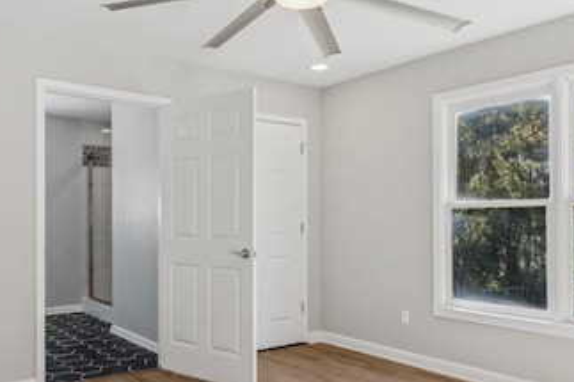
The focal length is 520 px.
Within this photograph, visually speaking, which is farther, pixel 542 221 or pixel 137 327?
pixel 137 327

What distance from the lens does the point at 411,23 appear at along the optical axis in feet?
12.6

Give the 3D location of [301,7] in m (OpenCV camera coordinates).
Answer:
(0.05, -0.78, 2.34)

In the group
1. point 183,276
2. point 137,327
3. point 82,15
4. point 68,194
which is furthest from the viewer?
point 68,194

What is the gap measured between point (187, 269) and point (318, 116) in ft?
7.47

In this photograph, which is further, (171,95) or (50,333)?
(50,333)

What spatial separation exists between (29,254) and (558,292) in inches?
147

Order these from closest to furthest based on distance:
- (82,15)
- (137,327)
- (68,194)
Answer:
(82,15)
(137,327)
(68,194)

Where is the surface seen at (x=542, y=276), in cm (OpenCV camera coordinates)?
(181, 63, 395)

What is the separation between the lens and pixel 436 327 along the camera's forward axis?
4415 mm

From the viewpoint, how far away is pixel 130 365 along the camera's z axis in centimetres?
425

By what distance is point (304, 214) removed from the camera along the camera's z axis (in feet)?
17.4

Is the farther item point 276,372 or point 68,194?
point 68,194

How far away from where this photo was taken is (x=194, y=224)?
161 inches

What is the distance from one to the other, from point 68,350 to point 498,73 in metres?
4.35

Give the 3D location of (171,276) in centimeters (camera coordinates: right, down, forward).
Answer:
(-97, 72, 421)

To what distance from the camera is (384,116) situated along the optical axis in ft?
16.3

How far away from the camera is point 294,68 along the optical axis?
4.84 meters

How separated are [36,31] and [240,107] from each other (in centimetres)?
157

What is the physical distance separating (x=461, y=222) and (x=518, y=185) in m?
0.53

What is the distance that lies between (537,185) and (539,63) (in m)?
0.86

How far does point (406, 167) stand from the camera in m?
4.75

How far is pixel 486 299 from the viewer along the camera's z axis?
4258 millimetres
